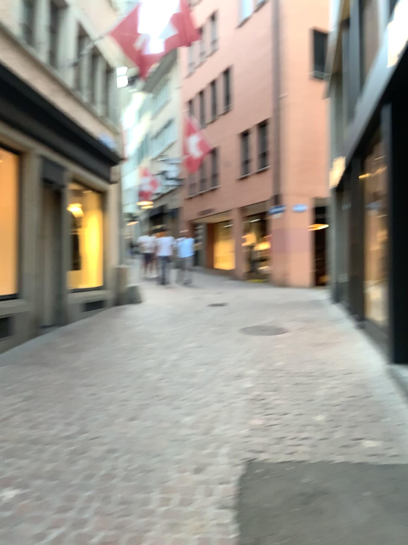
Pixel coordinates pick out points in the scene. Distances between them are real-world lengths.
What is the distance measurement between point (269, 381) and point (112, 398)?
1.48m

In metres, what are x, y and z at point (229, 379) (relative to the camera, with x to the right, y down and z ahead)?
(0.26, 1.10, 4.48)

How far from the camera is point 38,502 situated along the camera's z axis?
2.38 metres

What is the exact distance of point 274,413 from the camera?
3551 millimetres

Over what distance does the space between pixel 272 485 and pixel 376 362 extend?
2735 millimetres

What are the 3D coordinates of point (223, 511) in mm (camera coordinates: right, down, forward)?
(99, 1204, 2252)

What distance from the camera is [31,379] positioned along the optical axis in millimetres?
4508

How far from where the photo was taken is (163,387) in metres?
4.24

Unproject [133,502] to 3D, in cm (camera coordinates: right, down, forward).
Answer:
(-35, 121, 234)

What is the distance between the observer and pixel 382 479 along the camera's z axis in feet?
8.32

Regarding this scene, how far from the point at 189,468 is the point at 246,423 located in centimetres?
78

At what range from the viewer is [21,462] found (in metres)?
2.83

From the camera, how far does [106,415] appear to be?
3.56 m

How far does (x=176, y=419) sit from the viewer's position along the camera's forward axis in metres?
3.45

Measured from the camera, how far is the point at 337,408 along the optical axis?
142 inches
